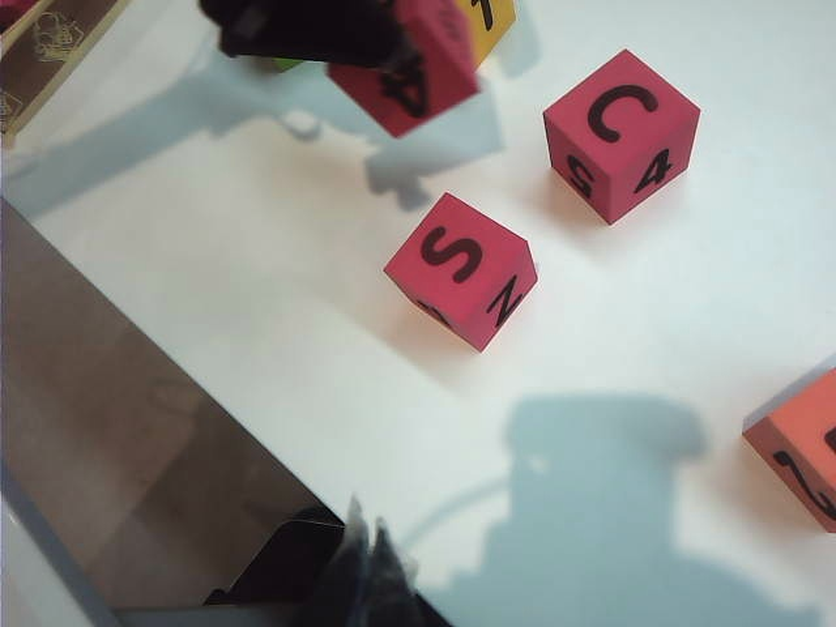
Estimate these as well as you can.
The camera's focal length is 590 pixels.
Which side of the cube at (793, 438), right or left in the image, would need padding to protect it from a sideways knock against the block at (619, 133)?
Answer: left
Should an alarm that triggers when the cube at (793, 438) is left of the gripper in the camera view stay silent?
Answer: yes
If the image were rotated by four quarter turns, would the block at (619, 133) sit on the left or right?
Answer: right
With y pointing up, when moving the mouse from the cube at (793, 438) to the block at (619, 133), is the vertical offset positive or negative?
Answer: positive
